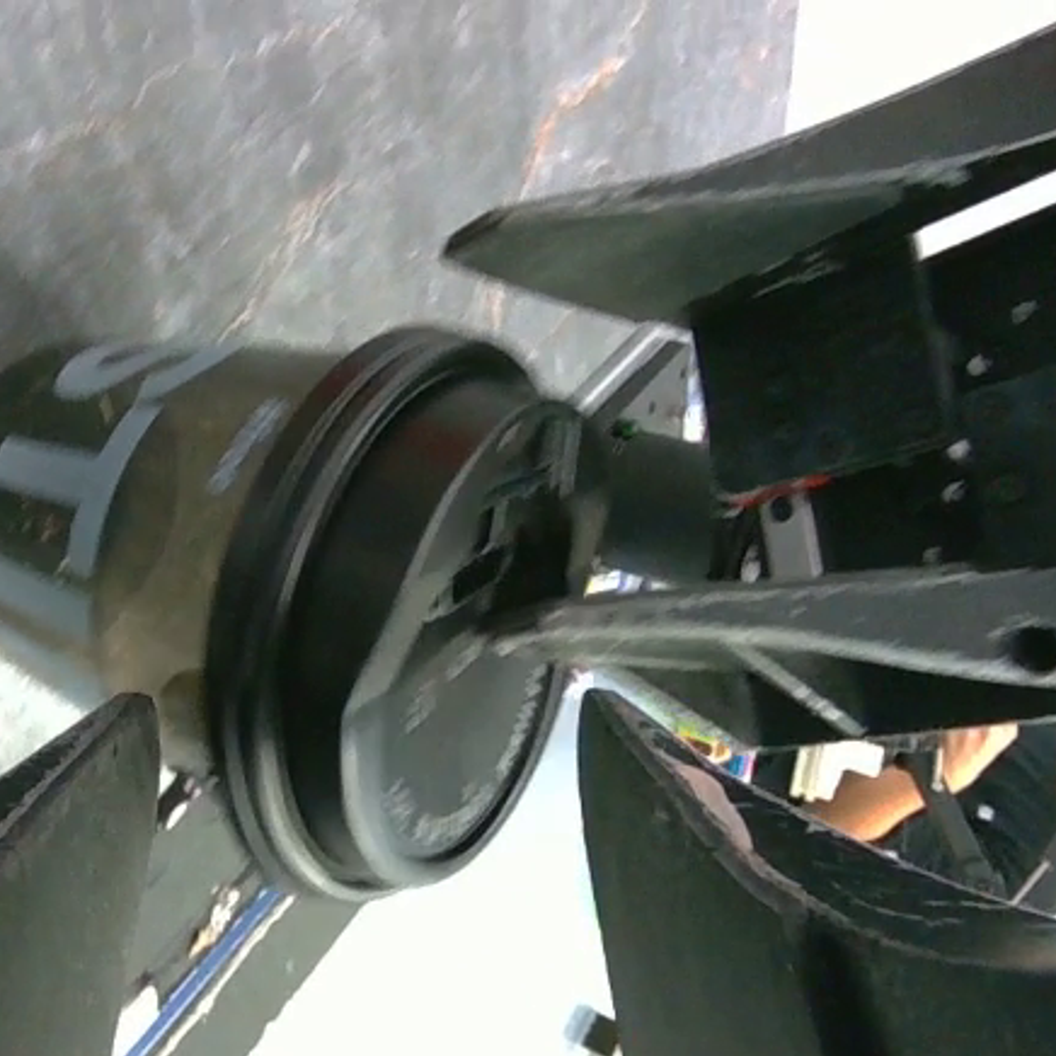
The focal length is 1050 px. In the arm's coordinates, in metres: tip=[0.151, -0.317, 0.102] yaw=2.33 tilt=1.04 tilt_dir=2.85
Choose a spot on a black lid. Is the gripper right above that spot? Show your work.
Black lid: pixel (422, 507)
Spot straight below the gripper: (363, 715)
Error right in the image: about 0.003 m
Error up in the image: about 0.031 m
Image right, in the arm's axes = (cos(yaw), sin(yaw)) = (cos(2.33), sin(2.33)) = (-0.688, 0.725)
Image up, in the arm's axes = (-sin(yaw), cos(yaw)) = (-0.725, -0.688)
Move = error right * image right + error up * image up = 0.003 * (-0.688, 0.725) + 0.031 * (-0.725, -0.688) = (-0.025, -0.019) m
Goal = tip + move = (0.151, -0.317) + (-0.025, -0.019) = (0.126, -0.336) m
Length of the move = sqrt((-0.025)^2 + (-0.019)^2) = 0.031 m
Lined up (within 0.02 m)? 0.031 >= 0.02, so no
